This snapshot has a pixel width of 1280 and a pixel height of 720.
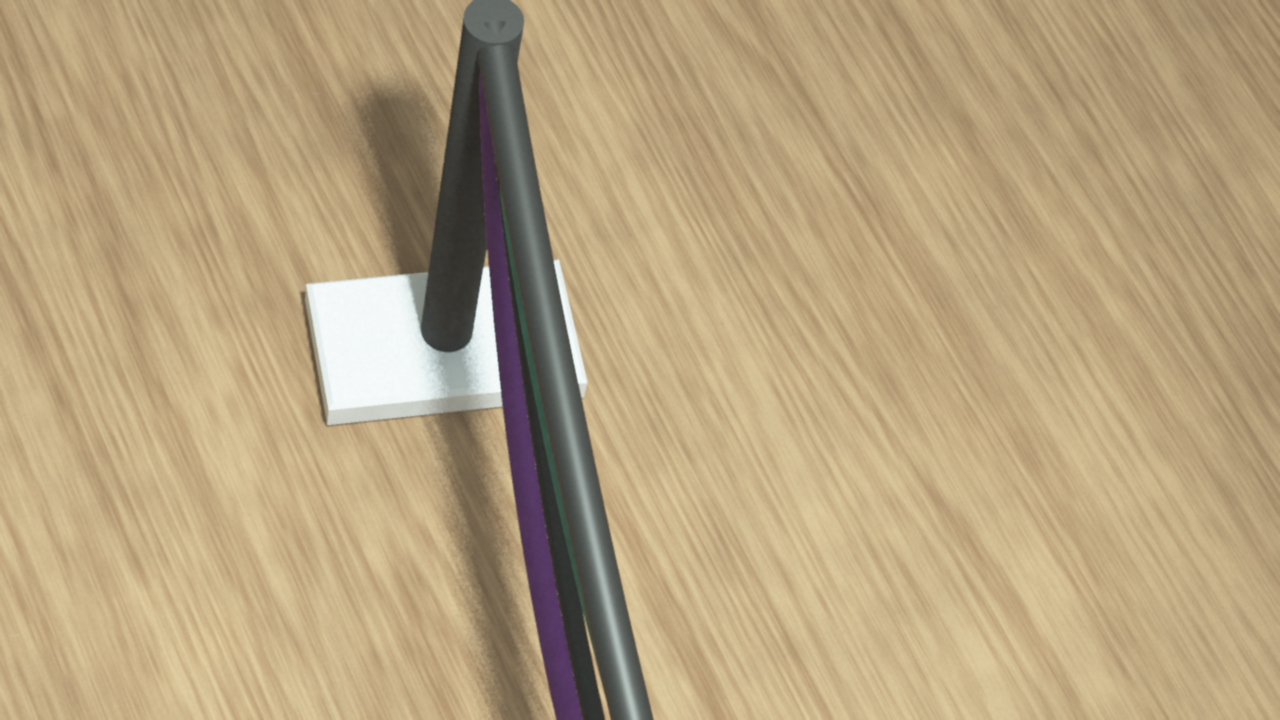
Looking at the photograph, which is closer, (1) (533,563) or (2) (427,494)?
(1) (533,563)

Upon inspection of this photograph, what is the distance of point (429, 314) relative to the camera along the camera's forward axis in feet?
3.693

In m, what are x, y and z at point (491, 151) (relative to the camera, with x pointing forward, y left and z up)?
(1.005, 0.050, 0.070)

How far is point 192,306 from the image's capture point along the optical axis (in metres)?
1.154

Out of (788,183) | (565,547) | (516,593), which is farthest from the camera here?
(788,183)

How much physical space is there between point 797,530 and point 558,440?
0.741 feet

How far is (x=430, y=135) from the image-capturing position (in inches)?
47.75

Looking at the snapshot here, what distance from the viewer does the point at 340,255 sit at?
1176 millimetres

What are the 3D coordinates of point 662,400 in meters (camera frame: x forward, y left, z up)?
(1.160, -0.009, -0.016)

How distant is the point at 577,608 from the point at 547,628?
0.038 m

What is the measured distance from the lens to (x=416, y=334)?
3.750 feet

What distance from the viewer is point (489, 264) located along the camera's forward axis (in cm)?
101.7

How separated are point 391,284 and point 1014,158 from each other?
0.897 ft

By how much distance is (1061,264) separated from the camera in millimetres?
1221

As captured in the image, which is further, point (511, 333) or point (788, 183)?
point (788, 183)

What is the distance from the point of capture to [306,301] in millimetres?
1156

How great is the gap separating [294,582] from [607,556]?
21.9cm

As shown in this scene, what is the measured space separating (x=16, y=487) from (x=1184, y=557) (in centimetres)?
44.2

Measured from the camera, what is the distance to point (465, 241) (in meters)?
1.079

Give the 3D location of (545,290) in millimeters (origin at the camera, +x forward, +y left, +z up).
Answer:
(953, 30, 22)

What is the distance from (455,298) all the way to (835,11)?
25.8 cm

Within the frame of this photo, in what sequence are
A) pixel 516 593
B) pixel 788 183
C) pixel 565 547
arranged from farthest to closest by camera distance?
pixel 788 183 > pixel 516 593 > pixel 565 547
